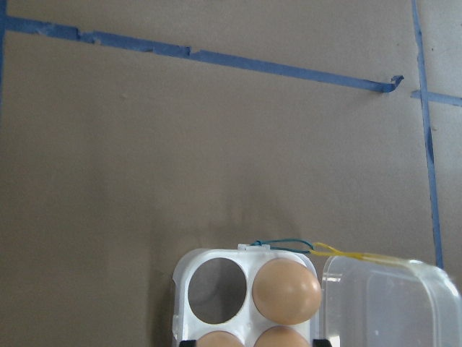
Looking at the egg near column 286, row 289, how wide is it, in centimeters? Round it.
5
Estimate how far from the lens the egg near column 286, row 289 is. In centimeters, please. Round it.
22
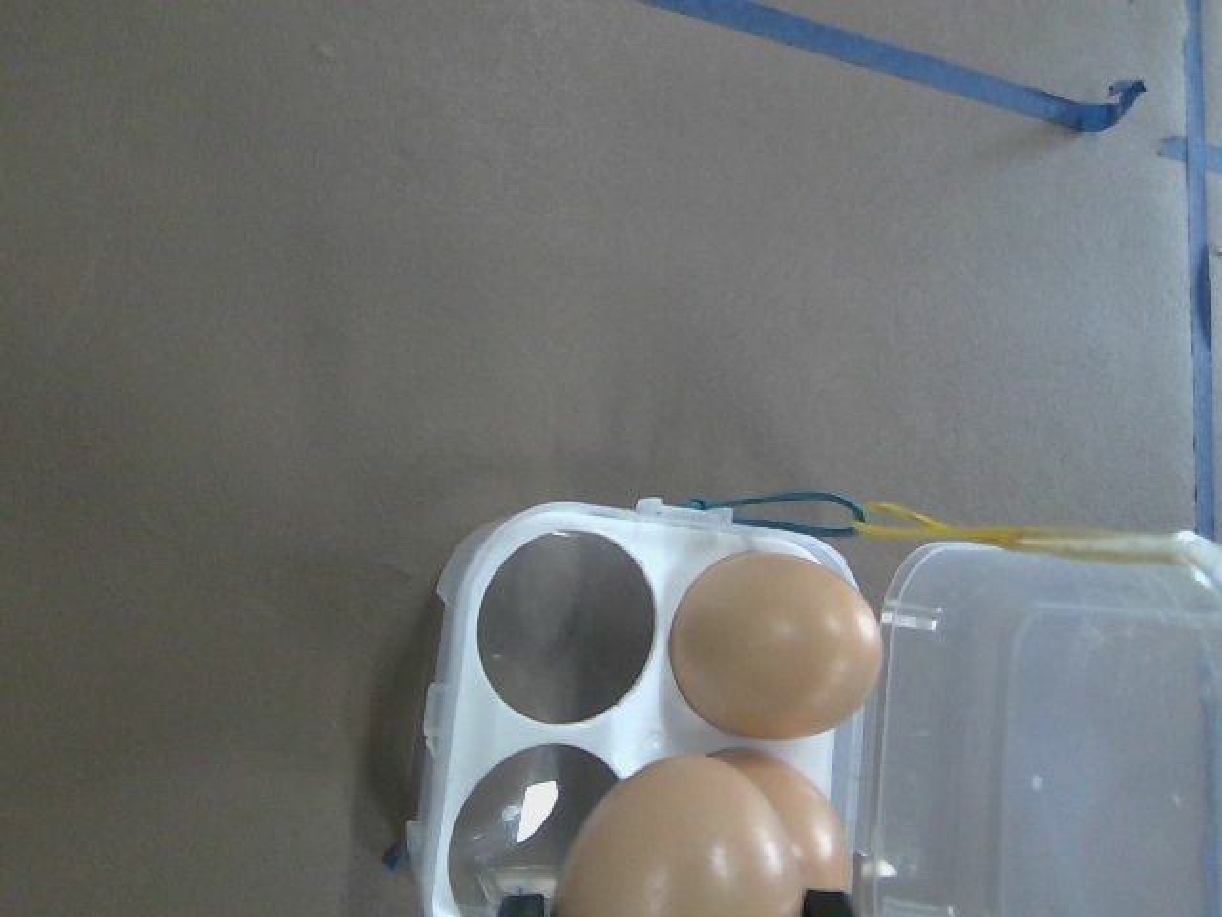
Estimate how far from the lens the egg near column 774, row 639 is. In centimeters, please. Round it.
19
